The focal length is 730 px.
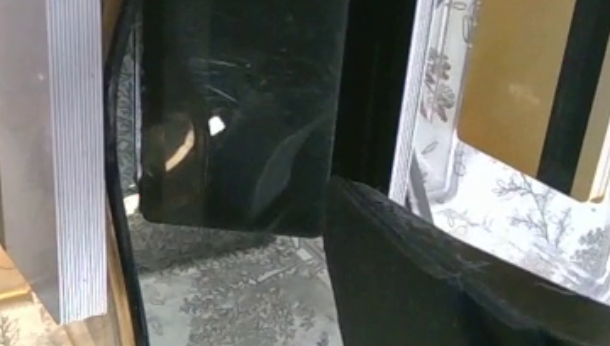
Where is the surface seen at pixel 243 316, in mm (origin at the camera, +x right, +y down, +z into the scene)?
(-23, 51, 266)

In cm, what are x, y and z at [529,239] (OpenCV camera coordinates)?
(9.3, 2.8, 34.0)

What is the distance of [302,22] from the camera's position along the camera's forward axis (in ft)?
0.61

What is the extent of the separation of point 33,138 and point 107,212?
23 mm

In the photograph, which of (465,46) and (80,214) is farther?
(465,46)

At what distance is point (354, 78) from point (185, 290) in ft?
0.32

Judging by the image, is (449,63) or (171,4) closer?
(171,4)

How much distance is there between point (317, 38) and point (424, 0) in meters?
0.03

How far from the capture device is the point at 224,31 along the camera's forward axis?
188mm

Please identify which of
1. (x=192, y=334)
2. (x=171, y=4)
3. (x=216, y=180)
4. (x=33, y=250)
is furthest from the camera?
(x=192, y=334)

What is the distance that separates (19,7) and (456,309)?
9.7 cm

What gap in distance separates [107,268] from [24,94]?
0.04 metres

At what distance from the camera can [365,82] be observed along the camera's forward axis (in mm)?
190

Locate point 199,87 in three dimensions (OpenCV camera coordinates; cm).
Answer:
(-2.9, -2.3, 19.4)

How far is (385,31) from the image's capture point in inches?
7.13

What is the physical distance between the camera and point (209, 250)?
0.24m

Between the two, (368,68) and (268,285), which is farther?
(268,285)

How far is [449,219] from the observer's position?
0.997ft

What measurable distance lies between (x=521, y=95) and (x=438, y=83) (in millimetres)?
28

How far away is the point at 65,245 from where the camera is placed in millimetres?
147

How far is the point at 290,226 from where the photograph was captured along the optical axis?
8.40 inches

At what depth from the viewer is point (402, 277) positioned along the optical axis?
10.9 centimetres

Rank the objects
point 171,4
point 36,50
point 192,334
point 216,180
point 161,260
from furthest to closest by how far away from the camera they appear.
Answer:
point 192,334 > point 161,260 > point 216,180 > point 171,4 > point 36,50
